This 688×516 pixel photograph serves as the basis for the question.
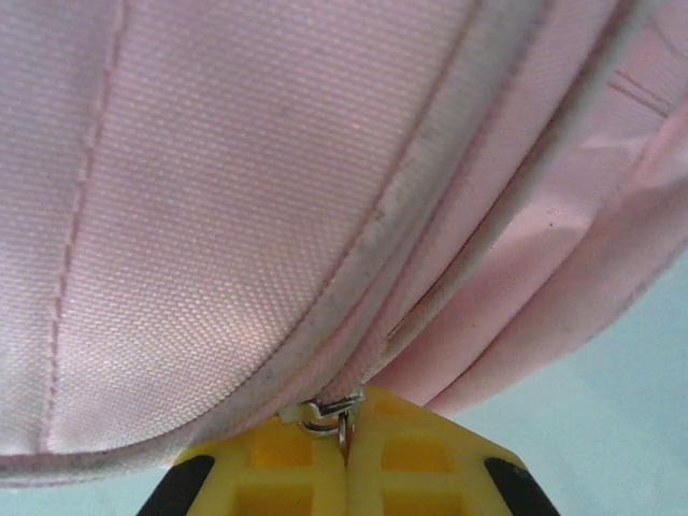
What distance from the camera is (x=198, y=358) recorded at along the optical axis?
65 mm

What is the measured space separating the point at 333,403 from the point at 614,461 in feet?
0.702

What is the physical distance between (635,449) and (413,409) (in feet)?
0.663

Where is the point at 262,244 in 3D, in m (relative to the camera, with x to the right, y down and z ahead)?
(-0.011, -0.002, 0.060)

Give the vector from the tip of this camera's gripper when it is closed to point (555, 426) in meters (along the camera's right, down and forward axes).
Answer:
(0.103, 0.049, 0.109)

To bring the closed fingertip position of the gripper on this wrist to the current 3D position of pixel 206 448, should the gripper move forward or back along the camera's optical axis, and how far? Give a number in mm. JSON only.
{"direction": "back", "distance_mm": 28}

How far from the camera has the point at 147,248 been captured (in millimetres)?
56

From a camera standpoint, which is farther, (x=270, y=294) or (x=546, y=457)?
(x=546, y=457)

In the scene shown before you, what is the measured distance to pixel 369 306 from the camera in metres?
0.067

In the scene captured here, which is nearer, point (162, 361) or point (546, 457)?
point (162, 361)

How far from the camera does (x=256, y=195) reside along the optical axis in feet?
0.188

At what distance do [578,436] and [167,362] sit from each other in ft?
0.707

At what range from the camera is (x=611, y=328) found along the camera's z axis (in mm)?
192

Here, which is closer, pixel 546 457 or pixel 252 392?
pixel 252 392

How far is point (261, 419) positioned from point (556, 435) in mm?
191

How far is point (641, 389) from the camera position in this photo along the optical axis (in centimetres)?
20.2

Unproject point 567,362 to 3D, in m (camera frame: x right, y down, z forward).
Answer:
(0.105, 0.050, 0.195)

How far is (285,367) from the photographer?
0.219 ft

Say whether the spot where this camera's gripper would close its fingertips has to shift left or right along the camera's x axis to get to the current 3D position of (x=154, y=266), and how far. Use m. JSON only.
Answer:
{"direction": "left", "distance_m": 0.027}

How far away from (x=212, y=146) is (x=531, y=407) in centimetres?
20.1

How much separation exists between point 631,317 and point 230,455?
0.197 m

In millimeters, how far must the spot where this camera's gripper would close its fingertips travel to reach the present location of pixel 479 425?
132

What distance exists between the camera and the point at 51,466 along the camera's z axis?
7.4cm

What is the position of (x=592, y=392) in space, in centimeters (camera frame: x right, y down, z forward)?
(12.1, 6.6, 20.0)

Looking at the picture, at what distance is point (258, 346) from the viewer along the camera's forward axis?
6.6cm
